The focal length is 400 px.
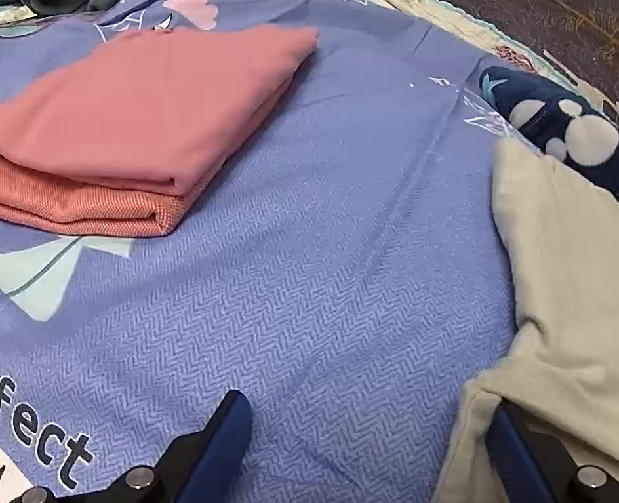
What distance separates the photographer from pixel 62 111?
22.7cm

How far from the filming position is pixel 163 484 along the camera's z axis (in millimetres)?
71

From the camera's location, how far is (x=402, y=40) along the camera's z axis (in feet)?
1.704

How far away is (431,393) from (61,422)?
122 millimetres

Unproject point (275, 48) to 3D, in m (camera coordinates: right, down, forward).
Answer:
(-0.032, -0.165, 0.301)

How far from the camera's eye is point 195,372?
11.7 cm

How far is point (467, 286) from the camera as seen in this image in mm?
147

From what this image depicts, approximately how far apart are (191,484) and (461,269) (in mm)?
127

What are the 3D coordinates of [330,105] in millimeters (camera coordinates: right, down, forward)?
(13, -112, 295)

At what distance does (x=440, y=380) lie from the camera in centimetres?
11.5

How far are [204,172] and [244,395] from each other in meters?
0.130

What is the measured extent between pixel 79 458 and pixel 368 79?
13.42 inches

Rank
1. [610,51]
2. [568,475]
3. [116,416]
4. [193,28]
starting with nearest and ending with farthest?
[568,475], [116,416], [193,28], [610,51]

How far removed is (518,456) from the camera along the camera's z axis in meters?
0.075

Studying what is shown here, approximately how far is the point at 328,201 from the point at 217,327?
0.088m

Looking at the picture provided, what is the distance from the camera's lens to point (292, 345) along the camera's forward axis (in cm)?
12.5

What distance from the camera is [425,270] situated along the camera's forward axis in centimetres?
15.2

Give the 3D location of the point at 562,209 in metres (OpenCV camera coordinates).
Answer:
(0.140, -0.027, 0.194)

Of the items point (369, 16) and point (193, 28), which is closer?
point (193, 28)

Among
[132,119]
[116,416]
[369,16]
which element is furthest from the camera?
[369,16]

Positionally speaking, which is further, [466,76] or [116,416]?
[466,76]

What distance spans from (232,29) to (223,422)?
47.6 centimetres

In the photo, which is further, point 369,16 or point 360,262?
point 369,16
